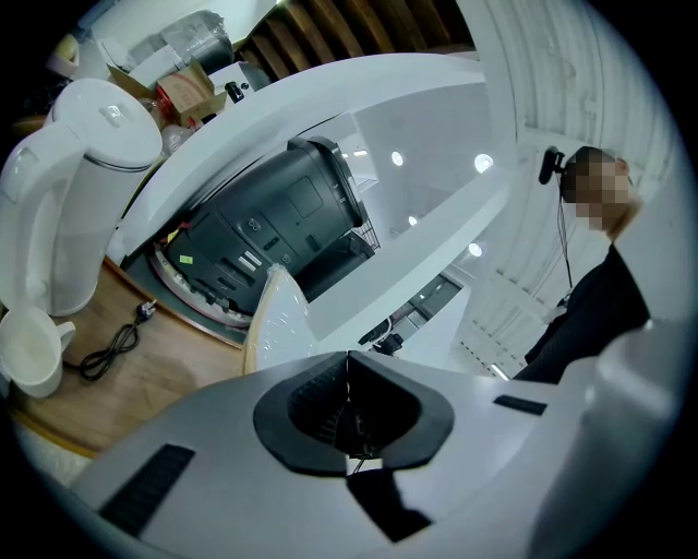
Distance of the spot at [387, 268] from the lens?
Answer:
80.1 centimetres.
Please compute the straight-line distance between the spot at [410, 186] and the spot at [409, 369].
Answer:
523.2 centimetres.
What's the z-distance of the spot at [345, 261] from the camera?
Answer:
117.8 centimetres.
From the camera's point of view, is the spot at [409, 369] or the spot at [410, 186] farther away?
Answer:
The spot at [410, 186].
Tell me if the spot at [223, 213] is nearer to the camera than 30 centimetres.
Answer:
No.
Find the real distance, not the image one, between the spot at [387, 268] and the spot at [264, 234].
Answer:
60.0 centimetres.
